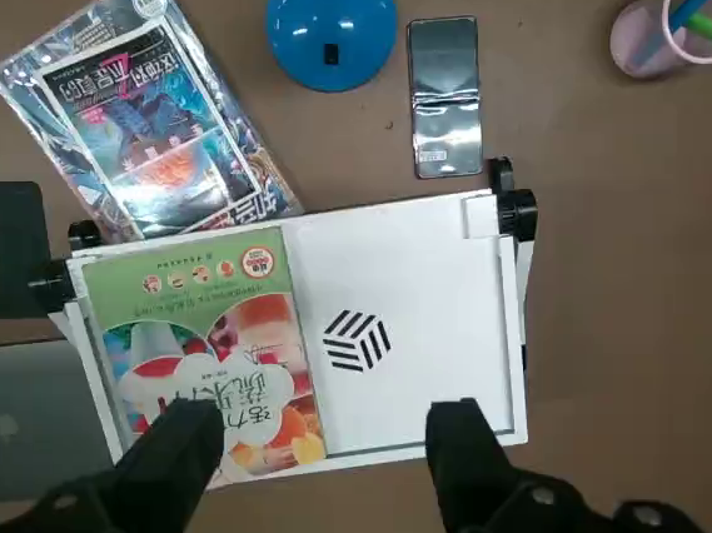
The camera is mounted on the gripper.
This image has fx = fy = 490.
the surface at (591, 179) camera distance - 21.8 inches.
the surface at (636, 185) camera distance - 21.9 inches.
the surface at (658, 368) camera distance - 24.0 inches.
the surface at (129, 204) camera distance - 20.2 inches.
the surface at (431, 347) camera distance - 18.8 inches.
